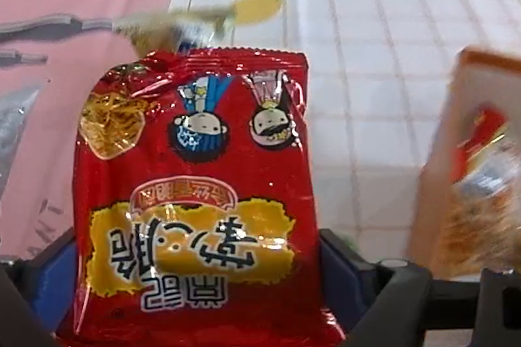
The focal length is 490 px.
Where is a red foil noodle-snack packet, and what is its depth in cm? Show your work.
Pixel: (196, 228)
Opposite edges: (74, 206), (314, 212)
Span in the image = sqrt((314 - 74)^2 + (212 - 206)^2) = 240 px
Physical span ≈ 6.2 cm
Distance = focal length * physical span / span in the image = 490 * 6.2 / 240 = 12.7 cm
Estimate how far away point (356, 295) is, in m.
0.096
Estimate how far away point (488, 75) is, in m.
0.239
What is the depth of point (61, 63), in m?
0.459
